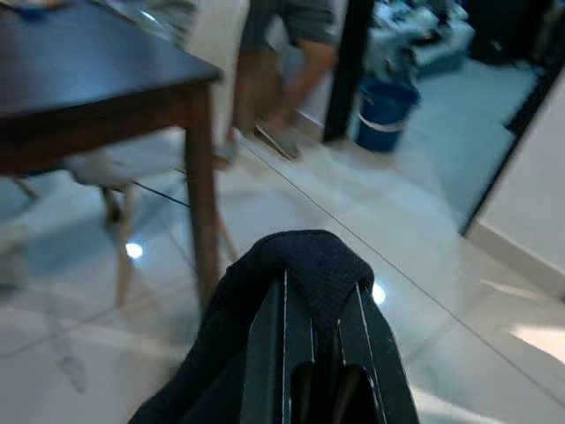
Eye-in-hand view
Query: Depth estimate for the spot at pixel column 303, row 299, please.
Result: 8.3 cm.
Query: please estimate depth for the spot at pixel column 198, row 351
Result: 13.3 cm.
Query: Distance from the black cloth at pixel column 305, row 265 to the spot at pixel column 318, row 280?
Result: 0.6 cm.
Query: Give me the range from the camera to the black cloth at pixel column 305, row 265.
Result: 8.9 cm.
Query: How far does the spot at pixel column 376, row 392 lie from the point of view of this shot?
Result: 6.4 cm.
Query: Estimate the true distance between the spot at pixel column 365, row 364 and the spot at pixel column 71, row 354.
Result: 101.9 cm.
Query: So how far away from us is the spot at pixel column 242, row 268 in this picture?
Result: 11.5 cm.
